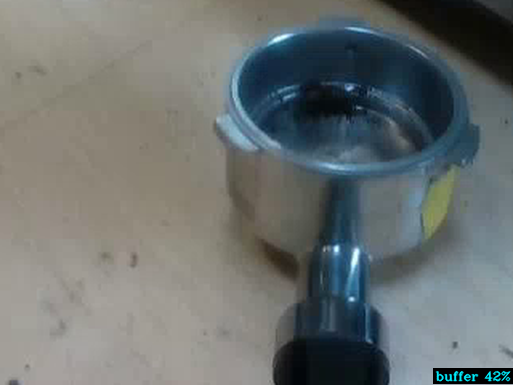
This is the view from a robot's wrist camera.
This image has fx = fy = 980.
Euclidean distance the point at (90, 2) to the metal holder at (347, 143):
10.8 centimetres.
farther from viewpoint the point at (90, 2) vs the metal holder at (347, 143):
The point at (90, 2).
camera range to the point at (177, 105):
29.3 centimetres.
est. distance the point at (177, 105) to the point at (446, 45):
8.9 centimetres.
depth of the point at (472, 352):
23.5 centimetres.
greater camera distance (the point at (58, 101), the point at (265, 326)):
The point at (58, 101).
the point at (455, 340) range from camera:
23.7 centimetres.
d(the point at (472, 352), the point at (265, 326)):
5.1 centimetres.
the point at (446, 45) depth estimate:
31.3 centimetres.
